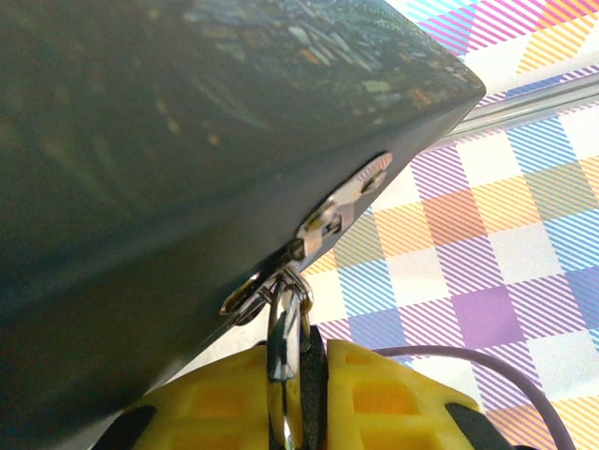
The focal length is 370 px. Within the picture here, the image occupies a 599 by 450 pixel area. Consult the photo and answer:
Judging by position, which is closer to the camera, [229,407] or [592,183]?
[229,407]

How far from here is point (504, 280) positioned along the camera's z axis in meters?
0.598

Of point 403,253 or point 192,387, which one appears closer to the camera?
point 192,387

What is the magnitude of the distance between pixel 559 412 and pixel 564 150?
422mm

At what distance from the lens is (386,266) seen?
65.4cm

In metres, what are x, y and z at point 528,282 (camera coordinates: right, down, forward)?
(0.378, 0.091, 0.588)

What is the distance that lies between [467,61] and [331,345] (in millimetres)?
584

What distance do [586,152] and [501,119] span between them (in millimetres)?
146

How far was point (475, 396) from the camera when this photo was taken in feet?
1.846

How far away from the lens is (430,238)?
64.8 centimetres

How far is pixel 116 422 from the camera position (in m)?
0.058

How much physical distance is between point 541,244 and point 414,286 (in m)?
0.216

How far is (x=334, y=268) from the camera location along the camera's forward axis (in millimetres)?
675

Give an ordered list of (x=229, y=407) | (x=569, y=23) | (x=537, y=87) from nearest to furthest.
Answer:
(x=229, y=407)
(x=569, y=23)
(x=537, y=87)

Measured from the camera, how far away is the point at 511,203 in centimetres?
62.8

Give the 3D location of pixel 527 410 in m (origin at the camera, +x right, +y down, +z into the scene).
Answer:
(0.346, 0.273, 0.540)

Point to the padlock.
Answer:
[298,352]

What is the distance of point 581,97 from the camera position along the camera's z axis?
61.2 centimetres
